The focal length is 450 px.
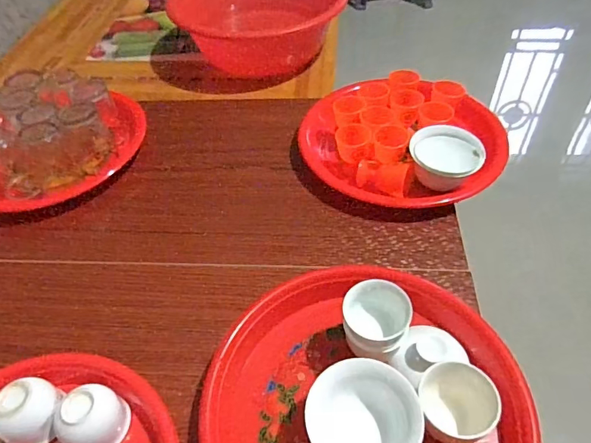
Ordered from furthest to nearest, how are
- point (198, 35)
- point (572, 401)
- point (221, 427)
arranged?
point (572, 401) → point (198, 35) → point (221, 427)

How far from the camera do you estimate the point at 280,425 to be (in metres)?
0.376

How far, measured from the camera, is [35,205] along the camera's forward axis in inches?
22.63

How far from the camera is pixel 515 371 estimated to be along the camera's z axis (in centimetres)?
36.7

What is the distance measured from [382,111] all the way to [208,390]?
15.26 inches

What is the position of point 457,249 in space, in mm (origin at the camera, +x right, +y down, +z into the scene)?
(174, 30, 485)

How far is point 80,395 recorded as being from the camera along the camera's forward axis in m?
0.360

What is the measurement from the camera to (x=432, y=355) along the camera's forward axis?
37.8 centimetres

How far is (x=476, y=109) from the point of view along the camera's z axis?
22.89 inches

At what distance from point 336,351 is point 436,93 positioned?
374mm

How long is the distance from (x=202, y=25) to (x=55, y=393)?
70.2 cm

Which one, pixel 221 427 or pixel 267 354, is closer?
pixel 221 427

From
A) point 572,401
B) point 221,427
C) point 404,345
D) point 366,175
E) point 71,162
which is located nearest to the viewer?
point 221,427

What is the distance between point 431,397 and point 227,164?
1.275ft

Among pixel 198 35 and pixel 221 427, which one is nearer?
pixel 221 427

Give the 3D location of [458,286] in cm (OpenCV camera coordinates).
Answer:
(16.5, 6.6, 45.7)

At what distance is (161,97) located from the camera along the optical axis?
783 mm

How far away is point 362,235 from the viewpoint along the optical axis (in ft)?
1.667

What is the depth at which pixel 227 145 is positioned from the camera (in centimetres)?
63.9

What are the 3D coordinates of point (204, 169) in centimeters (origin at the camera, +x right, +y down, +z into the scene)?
(-12.4, -7.0, 60.9)

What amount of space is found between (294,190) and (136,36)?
614 mm

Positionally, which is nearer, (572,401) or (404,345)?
(404,345)
